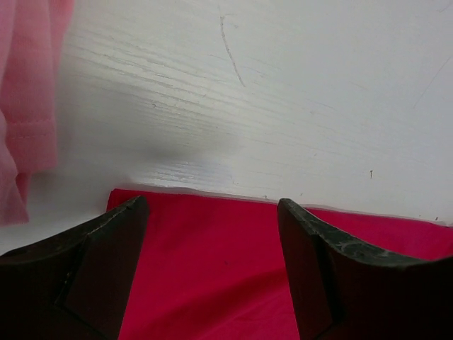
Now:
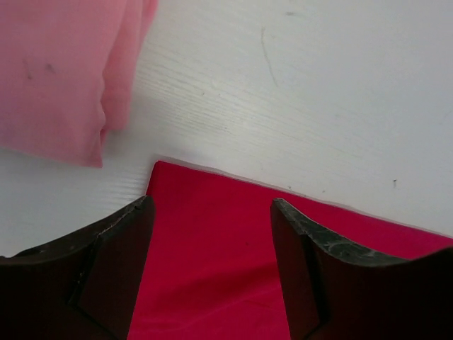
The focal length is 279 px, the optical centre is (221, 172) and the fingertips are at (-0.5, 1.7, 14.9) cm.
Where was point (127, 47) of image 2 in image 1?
[35, 62]
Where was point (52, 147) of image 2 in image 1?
out of view
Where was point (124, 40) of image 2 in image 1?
[27, 50]
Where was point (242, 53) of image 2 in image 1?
[199, 50]
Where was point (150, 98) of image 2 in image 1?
[84, 119]
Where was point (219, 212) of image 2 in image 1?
[192, 234]
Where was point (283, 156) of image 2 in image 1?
[256, 164]
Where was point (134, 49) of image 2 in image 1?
[46, 60]
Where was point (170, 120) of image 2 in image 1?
[116, 144]
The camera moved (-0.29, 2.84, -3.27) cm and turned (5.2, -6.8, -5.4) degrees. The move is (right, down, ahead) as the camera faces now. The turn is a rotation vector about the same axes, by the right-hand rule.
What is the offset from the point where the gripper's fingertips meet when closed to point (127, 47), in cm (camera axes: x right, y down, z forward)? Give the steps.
Match in image 1: (35, 62)
Lens distortion: small
Corrected for the turn = (35, 62) rotated by (-5.2, 6.8, 5.4) degrees = (93, 83)
Shift in y = 83 - 47 = 36 px
Pixels from centre = 83 - 172 = -89 px
Depth = (focal length × move down - pixels from centre × move ahead) / shift = (279 × 2.84 - (-89) × (-3.27)) / 36 = (792.36 - 291.03) / 36 = 501.33 / 36 = 13.9 cm
Right of the camera = (x - centre x) × depth / focal length = (127 - 221) × 13.9 / 279 = -4.7 cm
Down from the camera = (y - centre y) × depth / focal length = (47 - 172) × 13.9 / 279 = -6.2 cm
Offset = (right, down, depth) - fingertips = (-4.7, -6.2, 13.9) - (-0.5, 1.7, 14.9) = (-4.2, -7.9, -1.0) cm
Between the fingers? no
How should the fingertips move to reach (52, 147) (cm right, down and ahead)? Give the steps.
Match in image 1: out of view, so can't triangulate
Depth by eye ≈ 14.1 cm
Right of the camera = (x - centre x) × depth / focal length = (52 - 221) × 14.1 / 279 = -8.5 cm
Down from the camera = (y - centre y) × depth / focal length = (147 - 172) × 14.1 / 279 = -1.3 cm
Offset = (right, down, depth) - fingertips = (-8.5, -1.3, 14.1) - (-0.5, 1.7, 14.9) = (-8.0, -3.0, -0.8) cm
Between the fingers? no
